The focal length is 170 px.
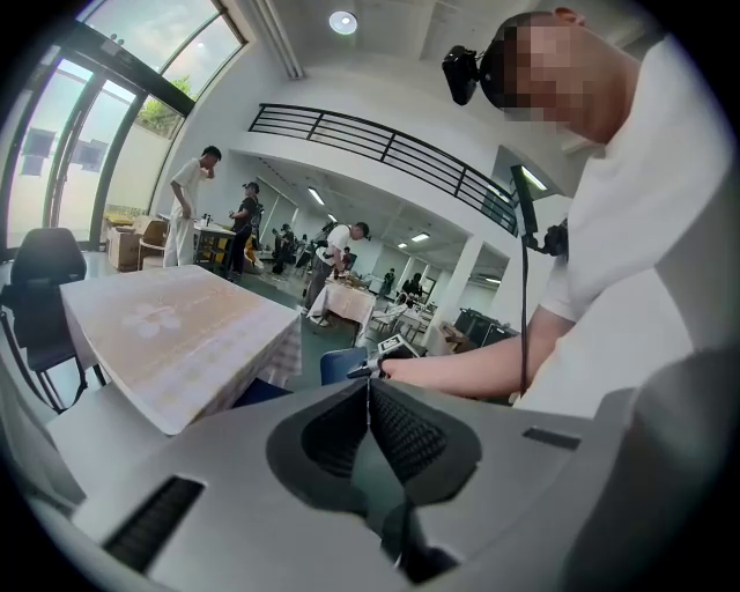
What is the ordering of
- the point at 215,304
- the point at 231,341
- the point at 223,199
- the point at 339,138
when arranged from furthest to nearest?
1. the point at 223,199
2. the point at 339,138
3. the point at 215,304
4. the point at 231,341

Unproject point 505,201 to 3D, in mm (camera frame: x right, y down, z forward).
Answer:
(2813, -1915, 2807)

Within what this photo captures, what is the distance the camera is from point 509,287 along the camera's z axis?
266.0cm

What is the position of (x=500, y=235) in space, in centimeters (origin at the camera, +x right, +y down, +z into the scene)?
(252.4, -114.5, 281.9)

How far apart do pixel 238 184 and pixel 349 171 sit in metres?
3.04

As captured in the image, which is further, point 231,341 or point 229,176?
point 229,176

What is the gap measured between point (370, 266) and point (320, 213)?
2.48 meters

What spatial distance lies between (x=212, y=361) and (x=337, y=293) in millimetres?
1710

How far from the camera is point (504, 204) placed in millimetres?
2852

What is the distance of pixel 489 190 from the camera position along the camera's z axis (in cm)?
274.7

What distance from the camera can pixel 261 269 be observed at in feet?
14.19

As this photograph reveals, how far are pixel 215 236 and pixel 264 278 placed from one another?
195.8 cm

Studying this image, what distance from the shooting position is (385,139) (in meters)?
2.65

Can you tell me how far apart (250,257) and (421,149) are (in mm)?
5003

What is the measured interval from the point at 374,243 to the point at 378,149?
321.5 cm

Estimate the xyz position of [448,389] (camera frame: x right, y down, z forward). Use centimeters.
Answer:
(13.7, 16.6, 26.7)

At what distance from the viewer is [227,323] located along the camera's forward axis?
19.29 inches

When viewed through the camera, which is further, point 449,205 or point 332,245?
point 449,205

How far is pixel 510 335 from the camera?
1.67 metres

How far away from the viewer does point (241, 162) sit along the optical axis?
301.3 cm

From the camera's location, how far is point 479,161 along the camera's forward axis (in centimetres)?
272.7

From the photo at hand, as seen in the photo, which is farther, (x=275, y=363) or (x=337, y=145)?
(x=337, y=145)

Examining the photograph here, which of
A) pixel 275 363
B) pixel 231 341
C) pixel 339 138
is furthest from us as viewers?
pixel 339 138
